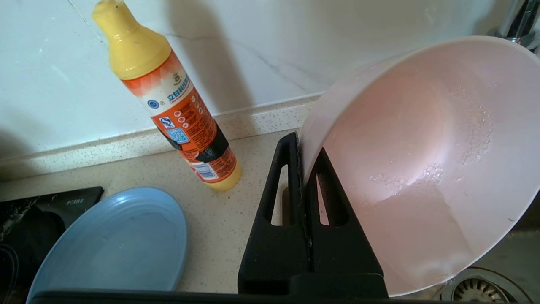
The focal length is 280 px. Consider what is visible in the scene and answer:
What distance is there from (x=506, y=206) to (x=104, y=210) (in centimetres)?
45.3

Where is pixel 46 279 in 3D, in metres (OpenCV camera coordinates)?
(-0.279, 0.153, 0.335)

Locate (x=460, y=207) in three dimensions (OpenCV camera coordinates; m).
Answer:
(0.119, 0.032, 0.172)

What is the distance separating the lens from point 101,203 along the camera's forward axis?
398 mm

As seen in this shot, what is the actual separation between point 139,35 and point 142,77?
1.37 inches

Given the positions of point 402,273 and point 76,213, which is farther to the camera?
point 76,213

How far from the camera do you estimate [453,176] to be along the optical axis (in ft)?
0.575

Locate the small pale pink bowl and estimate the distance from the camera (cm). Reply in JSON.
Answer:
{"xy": [422, 161], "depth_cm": 18.1}

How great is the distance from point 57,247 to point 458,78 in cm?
46.9

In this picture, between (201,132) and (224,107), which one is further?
(224,107)

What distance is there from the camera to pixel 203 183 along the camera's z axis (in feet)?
1.330

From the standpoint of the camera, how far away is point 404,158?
0.594ft

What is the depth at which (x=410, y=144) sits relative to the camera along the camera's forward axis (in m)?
0.176

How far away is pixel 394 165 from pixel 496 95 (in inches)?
2.62

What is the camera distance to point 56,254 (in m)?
0.356

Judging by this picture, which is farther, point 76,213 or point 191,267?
point 76,213

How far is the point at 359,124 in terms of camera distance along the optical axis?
16.5 centimetres

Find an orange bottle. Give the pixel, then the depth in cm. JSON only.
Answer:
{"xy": [177, 105], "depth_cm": 27.4}

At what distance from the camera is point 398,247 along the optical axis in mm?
171
